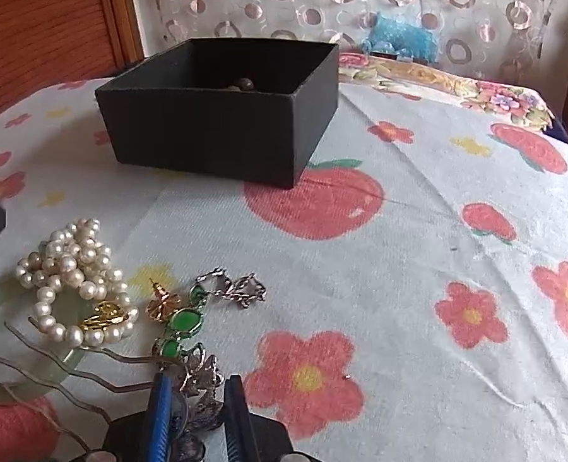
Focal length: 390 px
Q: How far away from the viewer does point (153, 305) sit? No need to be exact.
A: 15 cm, roughly.
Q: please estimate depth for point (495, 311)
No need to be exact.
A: Around 16 cm.
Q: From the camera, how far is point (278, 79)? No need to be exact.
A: Roughly 30 cm.
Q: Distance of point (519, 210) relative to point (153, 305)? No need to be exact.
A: About 22 cm, straight-line.
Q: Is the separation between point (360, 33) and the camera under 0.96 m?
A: no
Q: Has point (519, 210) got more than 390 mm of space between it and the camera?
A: no
